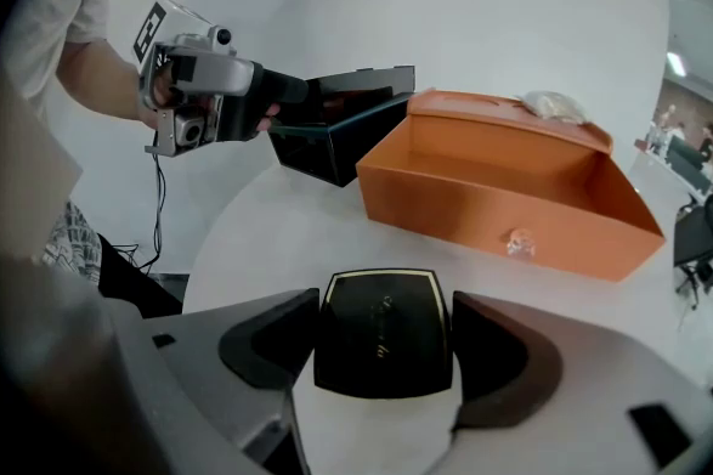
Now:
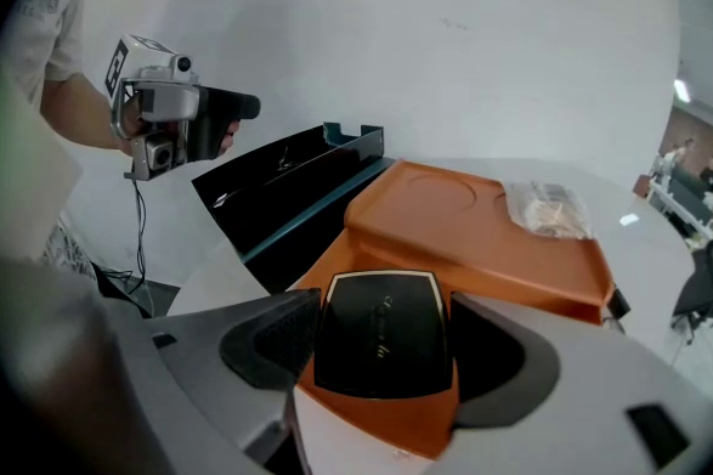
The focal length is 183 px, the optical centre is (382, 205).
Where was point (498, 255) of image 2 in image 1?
[527, 122]
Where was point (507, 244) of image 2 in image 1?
[530, 120]
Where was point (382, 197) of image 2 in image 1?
[429, 103]
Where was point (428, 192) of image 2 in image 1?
[462, 102]
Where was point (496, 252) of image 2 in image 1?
[524, 121]
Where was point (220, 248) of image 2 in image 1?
[269, 172]
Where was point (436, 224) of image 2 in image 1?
[477, 110]
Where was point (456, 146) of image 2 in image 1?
hidden
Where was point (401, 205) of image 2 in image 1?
[447, 105]
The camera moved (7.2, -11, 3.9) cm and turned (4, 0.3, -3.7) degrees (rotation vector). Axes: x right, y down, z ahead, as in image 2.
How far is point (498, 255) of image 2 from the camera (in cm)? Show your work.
Same point in image 1: (527, 122)
Lens distortion: too large to triangulate
Depth ≈ 13.0 cm
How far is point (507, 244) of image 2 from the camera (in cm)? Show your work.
Same point in image 1: (530, 120)
Lens distortion: too large to triangulate
Depth ≈ 13.8 cm
